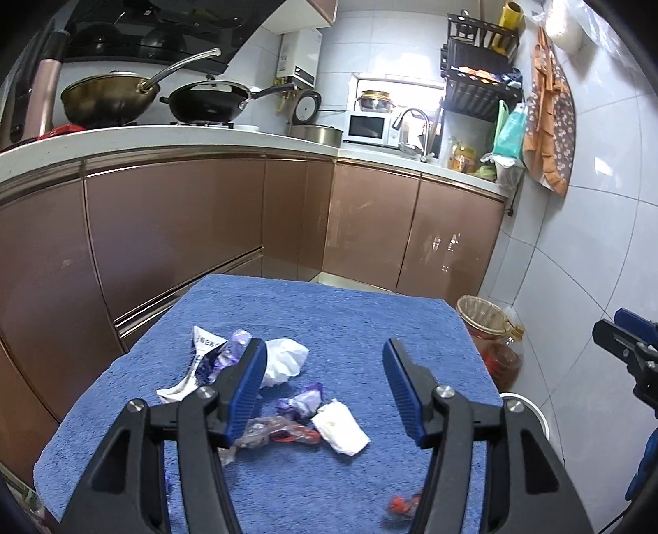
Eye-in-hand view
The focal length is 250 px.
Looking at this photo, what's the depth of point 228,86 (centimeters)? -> 63.4 cm
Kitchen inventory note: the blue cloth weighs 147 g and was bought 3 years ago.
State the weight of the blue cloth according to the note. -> The blue cloth weighs 147 g.
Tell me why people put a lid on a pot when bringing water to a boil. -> To trap heat and boil faster
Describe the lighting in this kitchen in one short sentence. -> The kitchen is brightly lit, with glare on the glossy surfaces.
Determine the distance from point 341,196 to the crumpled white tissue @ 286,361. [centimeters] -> 113.3 cm
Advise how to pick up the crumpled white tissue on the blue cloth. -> Pinch gently from above
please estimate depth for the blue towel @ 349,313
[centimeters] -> 48.1 cm
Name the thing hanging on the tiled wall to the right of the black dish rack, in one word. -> Apron
